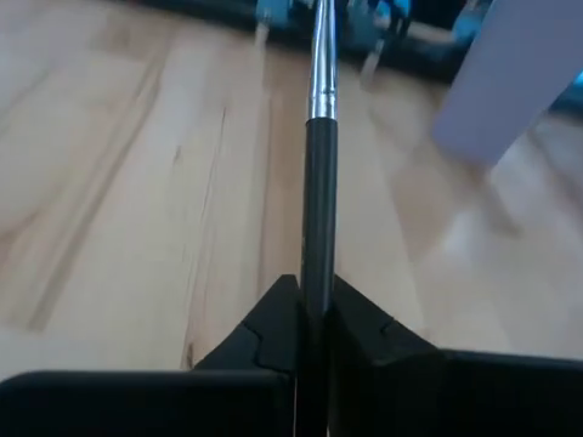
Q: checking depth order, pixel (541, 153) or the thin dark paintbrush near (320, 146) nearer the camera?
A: Between pixel (541, 153) and the thin dark paintbrush near (320, 146), the lens is nearest to the thin dark paintbrush near (320, 146).
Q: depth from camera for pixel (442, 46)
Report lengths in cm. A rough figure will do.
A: The camera is separated from pixel (442, 46) by 40 cm.
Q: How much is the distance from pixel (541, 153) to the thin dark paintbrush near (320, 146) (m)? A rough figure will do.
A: As the crow flies, pixel (541, 153) to the thin dark paintbrush near (320, 146) is 0.34 m.
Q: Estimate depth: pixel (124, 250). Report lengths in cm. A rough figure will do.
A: Pixel (124, 250) is at a depth of 16 cm.
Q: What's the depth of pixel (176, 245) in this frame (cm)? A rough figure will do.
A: Relative to the camera, pixel (176, 245) sits at a depth of 17 cm.
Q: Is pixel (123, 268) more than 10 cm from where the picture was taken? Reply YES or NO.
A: YES.
